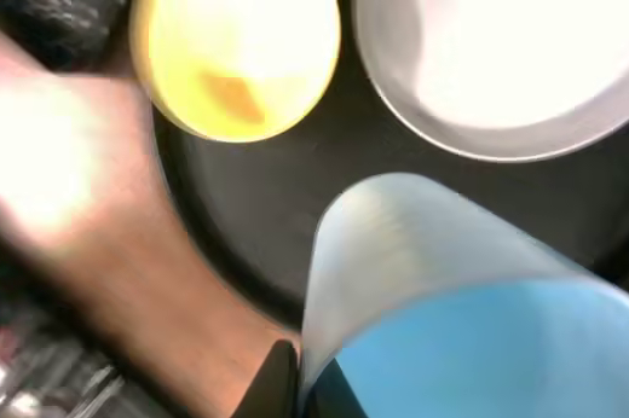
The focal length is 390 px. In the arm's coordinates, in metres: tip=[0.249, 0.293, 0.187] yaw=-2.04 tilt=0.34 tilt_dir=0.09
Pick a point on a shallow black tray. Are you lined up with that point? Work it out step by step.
Shallow black tray: pixel (598, 199)
Going straight down, the gripper lands at: (352, 226)
Offset right in the image ≈ 0.160 m
Offset up in the image ≈ 0.024 m
Image right, in the arm's axes = (cos(yaw), sin(yaw)) = (cos(-2.04), sin(-2.04)) = (-0.452, -0.892)
Image up, in the arm's axes = (-sin(yaw), cos(yaw)) = (0.892, -0.452)
Move = offset right × image right + offset up × image up = 0.160 × (-0.452, -0.892) + 0.024 × (0.892, -0.452) = (-0.051, -0.154) m
Target = tip + move = (0.249, 0.293) + (-0.051, -0.154) = (0.198, 0.139) m
Distance to move = √((-0.051)² + (-0.154)²) = 0.162 m
Lined up (within 0.02 m)? 0.162 ≥ 0.02, so no
